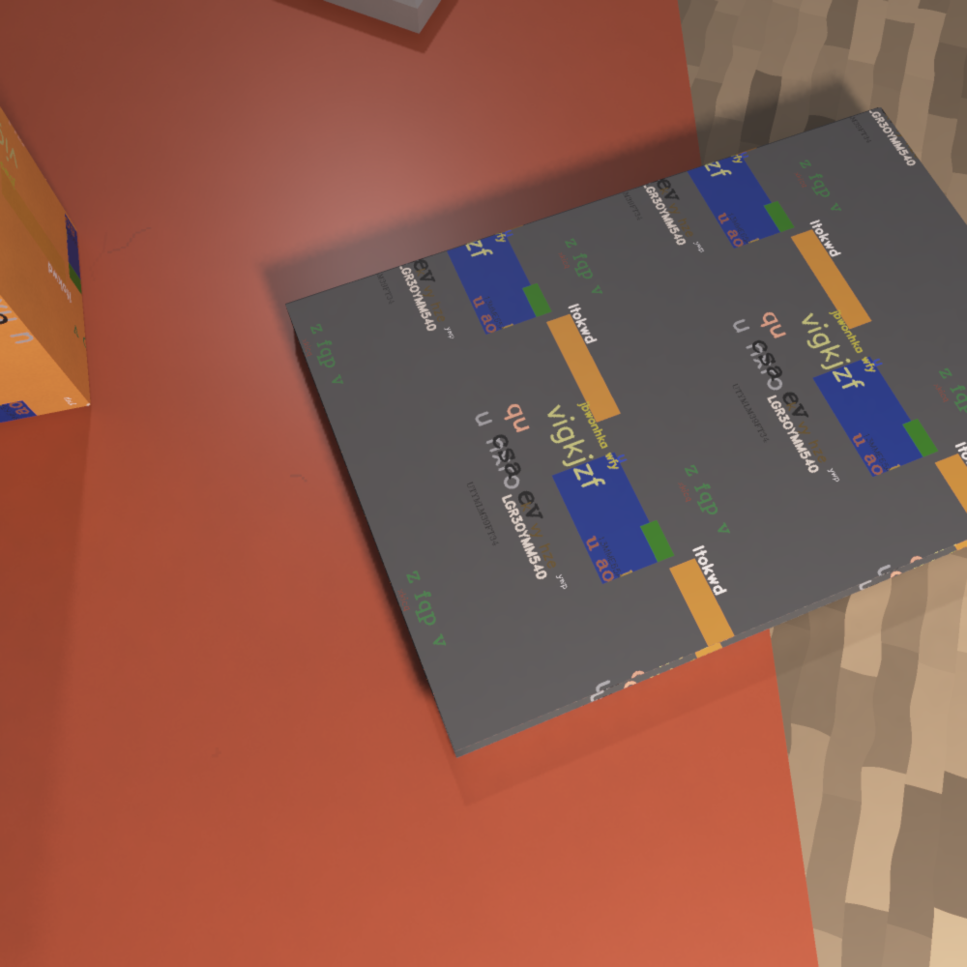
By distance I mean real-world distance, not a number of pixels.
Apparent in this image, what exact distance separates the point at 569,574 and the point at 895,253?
13.7 centimetres

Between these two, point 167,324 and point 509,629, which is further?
point 167,324

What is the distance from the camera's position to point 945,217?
0.916 ft

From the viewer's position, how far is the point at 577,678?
0.23 meters

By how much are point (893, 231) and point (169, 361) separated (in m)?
0.21

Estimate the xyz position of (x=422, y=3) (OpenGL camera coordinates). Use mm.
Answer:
(-20, 158, -315)

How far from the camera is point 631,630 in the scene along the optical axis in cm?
23.2

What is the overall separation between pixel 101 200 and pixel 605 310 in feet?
0.53

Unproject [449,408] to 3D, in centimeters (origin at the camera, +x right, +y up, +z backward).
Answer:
(-0.9, 2.0, -25.5)

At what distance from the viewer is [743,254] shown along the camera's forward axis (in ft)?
0.90

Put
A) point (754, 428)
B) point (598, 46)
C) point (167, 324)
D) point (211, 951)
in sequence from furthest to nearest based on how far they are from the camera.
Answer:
point (598, 46) → point (167, 324) → point (754, 428) → point (211, 951)

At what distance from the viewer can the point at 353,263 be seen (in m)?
0.29

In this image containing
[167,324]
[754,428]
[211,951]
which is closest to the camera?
[211,951]

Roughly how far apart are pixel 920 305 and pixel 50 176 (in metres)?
0.27

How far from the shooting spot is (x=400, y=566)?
23.8cm

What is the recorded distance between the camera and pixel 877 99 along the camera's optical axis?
31.5 centimetres

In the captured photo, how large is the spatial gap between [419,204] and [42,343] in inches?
4.70

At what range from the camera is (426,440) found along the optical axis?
0.824ft

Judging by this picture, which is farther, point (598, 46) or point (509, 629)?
point (598, 46)

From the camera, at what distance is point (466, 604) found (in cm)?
23.4

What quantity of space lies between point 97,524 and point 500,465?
0.360 ft

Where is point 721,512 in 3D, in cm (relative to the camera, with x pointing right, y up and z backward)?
(6.1, -0.8, -24.4)

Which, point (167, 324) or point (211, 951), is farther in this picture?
point (167, 324)
